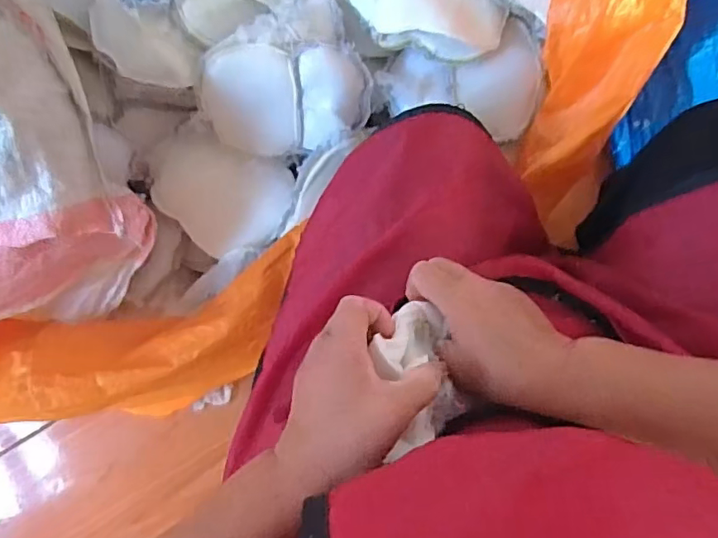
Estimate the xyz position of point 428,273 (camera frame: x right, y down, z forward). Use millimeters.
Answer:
(48, 3, 386)

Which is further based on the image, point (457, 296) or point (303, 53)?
point (303, 53)

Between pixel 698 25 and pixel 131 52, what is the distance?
2.352ft

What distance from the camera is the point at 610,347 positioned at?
350 mm

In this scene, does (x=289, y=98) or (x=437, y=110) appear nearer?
(x=437, y=110)

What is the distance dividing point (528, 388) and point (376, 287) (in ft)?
0.50

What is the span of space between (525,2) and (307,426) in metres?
0.48

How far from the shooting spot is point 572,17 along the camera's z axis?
1.795 ft

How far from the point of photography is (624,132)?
2.661 ft

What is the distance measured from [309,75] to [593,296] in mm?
346

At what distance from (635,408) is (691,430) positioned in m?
0.03

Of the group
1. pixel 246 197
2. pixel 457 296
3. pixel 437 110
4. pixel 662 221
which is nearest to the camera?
pixel 457 296

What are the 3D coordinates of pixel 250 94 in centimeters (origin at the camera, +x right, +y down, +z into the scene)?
(-11.5, -18.5, 56.9)

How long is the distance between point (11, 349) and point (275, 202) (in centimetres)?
31.2

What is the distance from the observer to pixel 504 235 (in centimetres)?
49.8

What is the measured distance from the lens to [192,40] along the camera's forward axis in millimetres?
551

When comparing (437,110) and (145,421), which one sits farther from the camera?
(145,421)

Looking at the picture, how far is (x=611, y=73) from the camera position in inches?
21.33

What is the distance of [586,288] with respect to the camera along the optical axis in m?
0.43

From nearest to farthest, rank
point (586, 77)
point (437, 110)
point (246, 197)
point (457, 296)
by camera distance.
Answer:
point (457, 296), point (437, 110), point (586, 77), point (246, 197)

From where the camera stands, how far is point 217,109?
585 millimetres

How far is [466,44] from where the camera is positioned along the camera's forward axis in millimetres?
541

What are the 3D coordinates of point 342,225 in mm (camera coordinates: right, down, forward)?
(-15, -41, 502)
